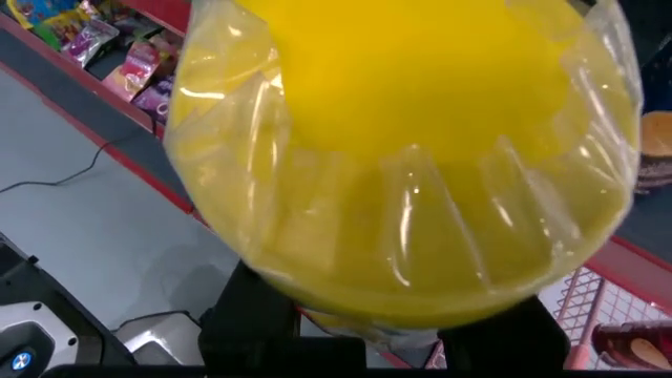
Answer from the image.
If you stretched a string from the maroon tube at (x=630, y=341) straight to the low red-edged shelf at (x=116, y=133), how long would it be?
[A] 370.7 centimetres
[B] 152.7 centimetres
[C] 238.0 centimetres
B
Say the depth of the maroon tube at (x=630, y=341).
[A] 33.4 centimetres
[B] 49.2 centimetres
B
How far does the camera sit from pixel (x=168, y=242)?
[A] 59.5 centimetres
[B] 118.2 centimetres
B
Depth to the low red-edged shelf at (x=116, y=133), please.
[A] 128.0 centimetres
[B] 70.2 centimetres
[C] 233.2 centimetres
A
